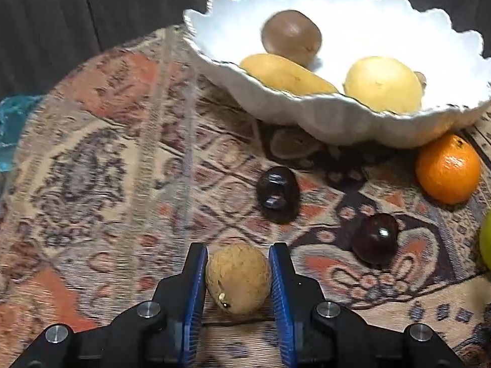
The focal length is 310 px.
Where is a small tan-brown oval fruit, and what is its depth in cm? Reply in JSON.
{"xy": [236, 272], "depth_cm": 10.0}
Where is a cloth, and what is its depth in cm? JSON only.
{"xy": [136, 160], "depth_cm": 21.4}
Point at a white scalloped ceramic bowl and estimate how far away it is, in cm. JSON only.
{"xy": [359, 24], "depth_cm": 31.8}
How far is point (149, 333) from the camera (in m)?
0.07
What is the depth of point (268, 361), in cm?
11.9
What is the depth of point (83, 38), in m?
0.69
